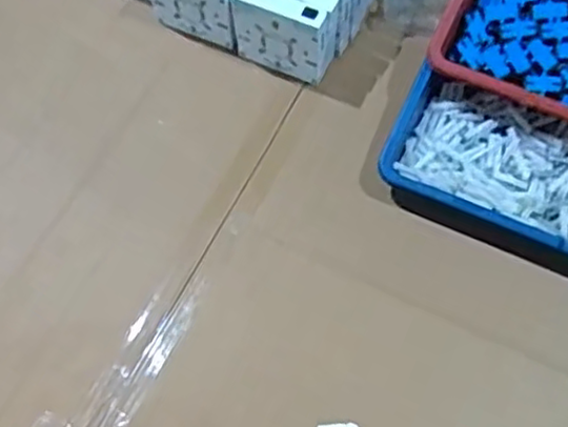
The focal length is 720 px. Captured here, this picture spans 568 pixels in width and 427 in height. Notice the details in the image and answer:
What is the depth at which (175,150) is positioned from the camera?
662 millimetres

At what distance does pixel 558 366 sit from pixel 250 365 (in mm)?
246

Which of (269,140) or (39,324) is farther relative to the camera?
(269,140)

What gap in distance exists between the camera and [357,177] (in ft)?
2.091

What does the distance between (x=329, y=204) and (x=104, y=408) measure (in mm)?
251

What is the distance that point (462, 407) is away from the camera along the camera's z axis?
0.577 m

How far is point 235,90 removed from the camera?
68.4cm

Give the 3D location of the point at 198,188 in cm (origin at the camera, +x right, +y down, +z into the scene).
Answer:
(-7.7, -2.2, 63.9)

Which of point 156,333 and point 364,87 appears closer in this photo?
point 156,333

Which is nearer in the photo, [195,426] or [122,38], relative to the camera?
[195,426]

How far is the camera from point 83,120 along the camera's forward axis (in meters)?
0.687

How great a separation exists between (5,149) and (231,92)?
0.724 ft

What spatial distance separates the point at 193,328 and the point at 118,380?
0.072 metres

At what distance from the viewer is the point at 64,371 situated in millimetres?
570

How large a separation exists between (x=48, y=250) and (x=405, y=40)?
0.386 m

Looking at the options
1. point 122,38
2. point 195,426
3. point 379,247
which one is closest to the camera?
point 195,426

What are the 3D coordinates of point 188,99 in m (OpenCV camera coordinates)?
(-0.092, -0.111, 0.691)

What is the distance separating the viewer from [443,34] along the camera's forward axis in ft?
1.998

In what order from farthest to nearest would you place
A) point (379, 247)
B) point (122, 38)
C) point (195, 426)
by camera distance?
point (122, 38) > point (379, 247) > point (195, 426)

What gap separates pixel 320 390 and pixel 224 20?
1.130 feet

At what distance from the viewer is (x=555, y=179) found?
600 millimetres

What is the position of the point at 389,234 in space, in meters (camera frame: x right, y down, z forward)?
(0.092, 0.018, 0.623)

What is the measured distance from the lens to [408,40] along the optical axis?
69.1cm
